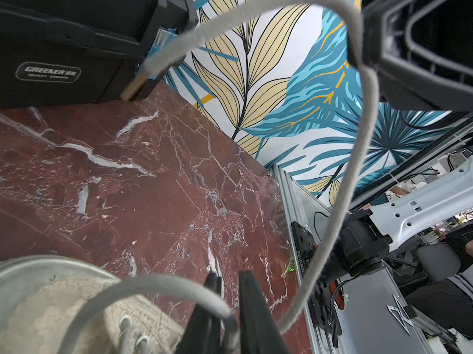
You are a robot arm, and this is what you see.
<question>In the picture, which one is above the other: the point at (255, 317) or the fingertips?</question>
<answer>The fingertips appear above the point at (255, 317) in the picture.</answer>
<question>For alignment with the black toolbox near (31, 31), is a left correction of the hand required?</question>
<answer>yes</answer>
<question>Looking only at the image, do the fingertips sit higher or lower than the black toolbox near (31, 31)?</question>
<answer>The fingertips are lower in the image.</answer>
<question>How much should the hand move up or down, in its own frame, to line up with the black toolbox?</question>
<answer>The black toolbox is 0.090 meters up.</answer>
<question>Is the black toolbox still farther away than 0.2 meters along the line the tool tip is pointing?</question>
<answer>no</answer>
